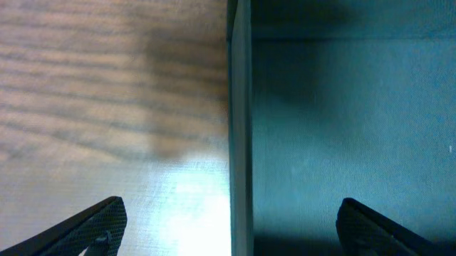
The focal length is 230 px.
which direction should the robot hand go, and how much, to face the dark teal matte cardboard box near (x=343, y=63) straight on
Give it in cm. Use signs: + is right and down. (7.3, -4.5)
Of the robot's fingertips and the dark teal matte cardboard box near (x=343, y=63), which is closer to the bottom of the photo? The robot's fingertips
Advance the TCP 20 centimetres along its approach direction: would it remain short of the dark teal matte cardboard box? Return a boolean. False
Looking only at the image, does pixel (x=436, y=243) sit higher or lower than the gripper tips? Lower
